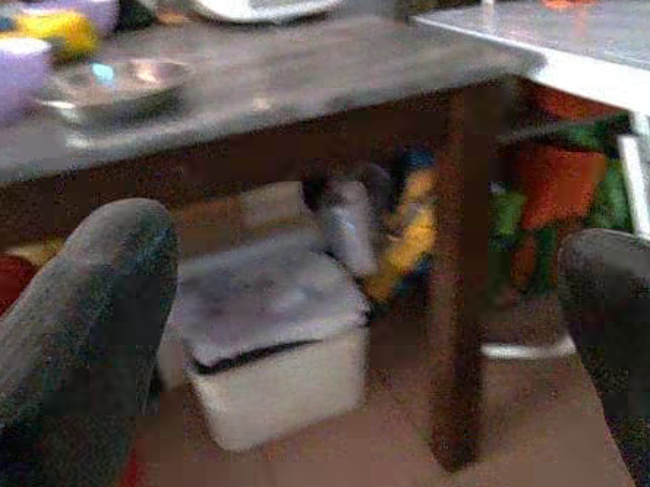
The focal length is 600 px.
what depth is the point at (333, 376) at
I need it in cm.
107.9 cm.
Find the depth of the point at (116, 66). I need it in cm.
63.8 cm.
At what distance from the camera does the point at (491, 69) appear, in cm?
62.6 cm.
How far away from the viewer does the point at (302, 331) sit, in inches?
39.1 in.
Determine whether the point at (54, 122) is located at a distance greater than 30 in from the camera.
No.
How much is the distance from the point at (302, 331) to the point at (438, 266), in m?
0.280 m.
